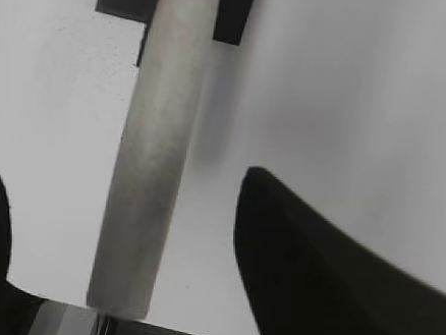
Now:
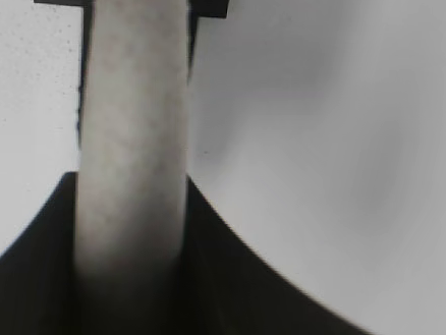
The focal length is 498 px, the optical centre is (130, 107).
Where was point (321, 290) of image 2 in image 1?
hidden
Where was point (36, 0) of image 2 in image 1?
[97, 9]
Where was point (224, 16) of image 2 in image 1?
[238, 44]
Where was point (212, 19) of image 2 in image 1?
[228, 46]
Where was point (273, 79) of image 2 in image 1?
[271, 102]
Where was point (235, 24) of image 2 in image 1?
[246, 53]
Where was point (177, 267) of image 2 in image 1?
on the gripper
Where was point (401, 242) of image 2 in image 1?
hidden
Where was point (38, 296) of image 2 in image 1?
on the gripper
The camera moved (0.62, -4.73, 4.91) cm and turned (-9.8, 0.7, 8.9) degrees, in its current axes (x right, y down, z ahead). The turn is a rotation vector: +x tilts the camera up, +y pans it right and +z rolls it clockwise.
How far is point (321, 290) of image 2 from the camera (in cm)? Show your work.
Match in image 1: hidden, so can't triangulate
Estimated depth ≈ 27.0 cm
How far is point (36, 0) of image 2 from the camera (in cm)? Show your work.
Match in image 1: (97, 9)
Lens distortion: small
Corrected for the turn = (97, 9) rotated by (9.8, -0.7, -8.9) degrees = (67, -76)
Parallax in y = -76 - 0 = -76 px
Pixels from centre = -76 - 107 = -183 px
Depth = (focal length * move down - pixels from centre * move ahead) / parallax = (498 * (-4.73) - (-183) * 4.91) / (-76) = (-2355.54 - (-898.53)) / (-76) = -1457.01 / (-76) = 19.2 cm
